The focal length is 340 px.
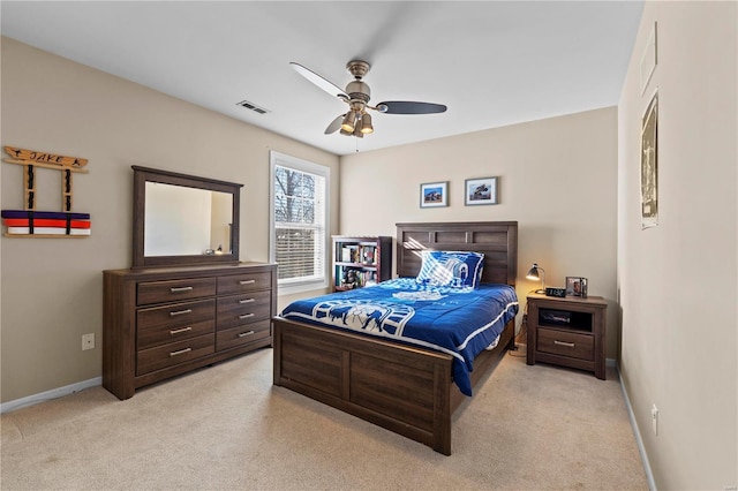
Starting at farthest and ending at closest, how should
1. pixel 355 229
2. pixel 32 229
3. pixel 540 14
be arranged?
1. pixel 355 229
2. pixel 32 229
3. pixel 540 14

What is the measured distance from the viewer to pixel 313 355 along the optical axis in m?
2.56

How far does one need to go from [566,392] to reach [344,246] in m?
3.28

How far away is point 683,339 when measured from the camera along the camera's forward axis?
1260 millimetres

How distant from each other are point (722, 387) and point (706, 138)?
75cm

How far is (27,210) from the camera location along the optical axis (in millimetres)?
2420

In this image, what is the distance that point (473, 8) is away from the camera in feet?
6.58

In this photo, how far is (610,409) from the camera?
2.42 meters

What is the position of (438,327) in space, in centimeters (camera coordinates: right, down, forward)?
(43, 50, 206)

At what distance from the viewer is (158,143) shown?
3174 mm

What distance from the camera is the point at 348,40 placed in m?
2.33

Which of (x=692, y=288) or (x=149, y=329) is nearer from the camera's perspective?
(x=692, y=288)

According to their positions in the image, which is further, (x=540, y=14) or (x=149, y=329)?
(x=149, y=329)

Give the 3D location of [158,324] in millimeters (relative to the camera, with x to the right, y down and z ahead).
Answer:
(-1725, 647, 2760)

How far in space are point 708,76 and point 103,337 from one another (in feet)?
12.9

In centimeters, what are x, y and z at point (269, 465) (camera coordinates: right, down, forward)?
(-54, 119, 182)

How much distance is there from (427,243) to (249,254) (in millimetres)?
2221

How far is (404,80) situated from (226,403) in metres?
2.93

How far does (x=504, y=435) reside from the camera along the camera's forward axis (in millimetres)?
2104

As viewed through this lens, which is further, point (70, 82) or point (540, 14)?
point (70, 82)

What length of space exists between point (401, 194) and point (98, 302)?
358 cm

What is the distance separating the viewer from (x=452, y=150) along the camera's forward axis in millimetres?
4363

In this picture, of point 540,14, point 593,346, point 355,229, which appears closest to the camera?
point 540,14
